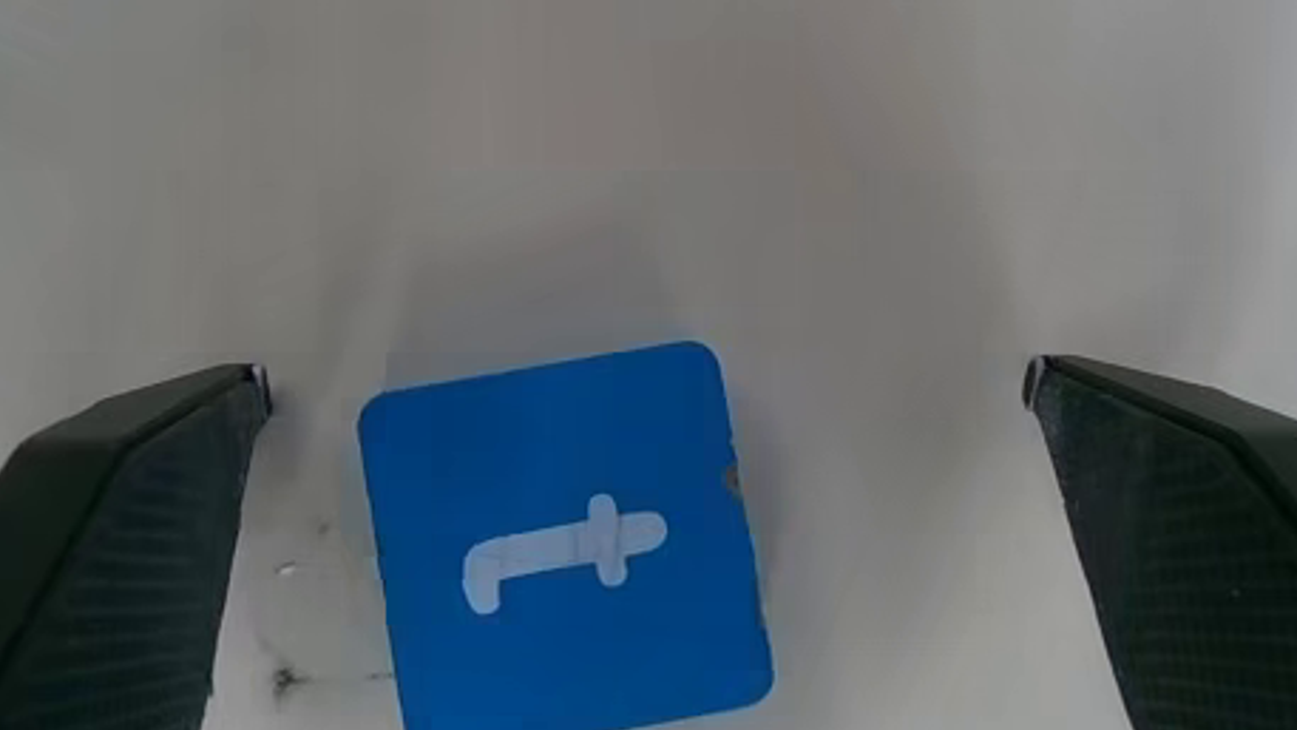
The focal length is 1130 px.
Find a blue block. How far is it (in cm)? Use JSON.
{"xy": [560, 512], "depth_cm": 9.3}
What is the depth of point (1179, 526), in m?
0.08
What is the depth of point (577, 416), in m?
0.09
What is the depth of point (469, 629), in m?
0.09
